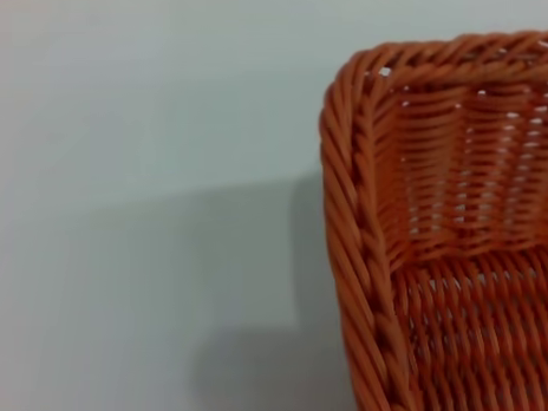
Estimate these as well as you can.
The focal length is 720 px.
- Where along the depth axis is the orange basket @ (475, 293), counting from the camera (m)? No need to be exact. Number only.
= 0.35
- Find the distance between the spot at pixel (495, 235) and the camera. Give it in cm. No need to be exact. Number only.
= 36
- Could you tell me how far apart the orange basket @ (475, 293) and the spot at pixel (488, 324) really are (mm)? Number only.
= 17
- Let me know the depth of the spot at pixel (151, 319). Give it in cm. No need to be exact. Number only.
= 37
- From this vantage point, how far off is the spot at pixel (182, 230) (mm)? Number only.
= 397
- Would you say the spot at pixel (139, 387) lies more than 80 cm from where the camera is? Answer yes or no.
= no
